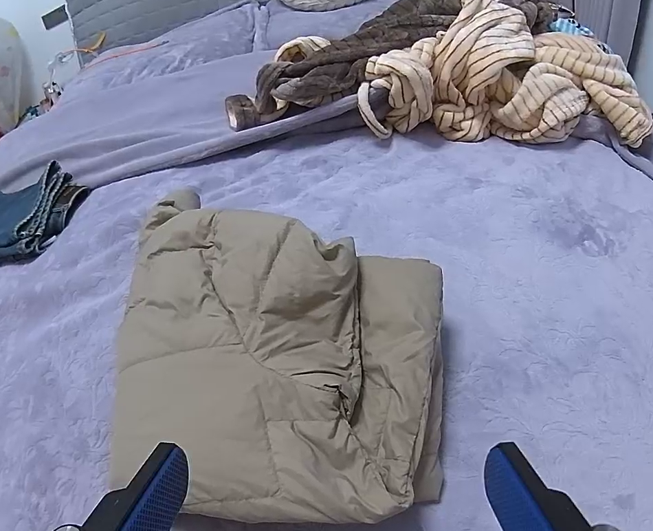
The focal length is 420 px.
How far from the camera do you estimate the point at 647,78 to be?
119.0 centimetres

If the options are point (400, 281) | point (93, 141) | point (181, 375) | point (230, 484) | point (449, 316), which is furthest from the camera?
point (93, 141)

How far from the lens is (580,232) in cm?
49.9

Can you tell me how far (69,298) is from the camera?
1.718 ft

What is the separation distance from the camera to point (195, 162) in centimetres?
72.4

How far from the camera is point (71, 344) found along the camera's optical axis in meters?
0.466

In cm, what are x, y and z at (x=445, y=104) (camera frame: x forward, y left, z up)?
(66.8, -19.7, 28.1)

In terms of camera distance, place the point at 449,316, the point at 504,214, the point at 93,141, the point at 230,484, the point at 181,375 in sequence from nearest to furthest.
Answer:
the point at 230,484, the point at 181,375, the point at 449,316, the point at 504,214, the point at 93,141

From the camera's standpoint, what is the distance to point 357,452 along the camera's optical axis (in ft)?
0.903

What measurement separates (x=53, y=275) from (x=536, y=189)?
73.5 cm

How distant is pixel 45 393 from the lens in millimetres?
418

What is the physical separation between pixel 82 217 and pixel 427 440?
0.679 metres

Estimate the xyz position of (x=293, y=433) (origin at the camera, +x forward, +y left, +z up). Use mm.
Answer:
(277, 24, -116)

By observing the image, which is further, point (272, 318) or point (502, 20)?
point (502, 20)

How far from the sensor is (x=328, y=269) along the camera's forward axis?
342 millimetres

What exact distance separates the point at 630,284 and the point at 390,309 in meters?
0.335

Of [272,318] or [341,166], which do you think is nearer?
[272,318]

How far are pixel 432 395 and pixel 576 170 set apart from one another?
1.584ft

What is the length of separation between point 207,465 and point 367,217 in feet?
1.255

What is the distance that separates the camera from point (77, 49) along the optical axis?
1.384 m

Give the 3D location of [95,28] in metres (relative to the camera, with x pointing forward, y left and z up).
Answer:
(1.344, 0.928, 1.013)

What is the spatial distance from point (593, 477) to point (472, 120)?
1.905 ft

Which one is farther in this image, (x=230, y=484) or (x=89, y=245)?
(x=89, y=245)
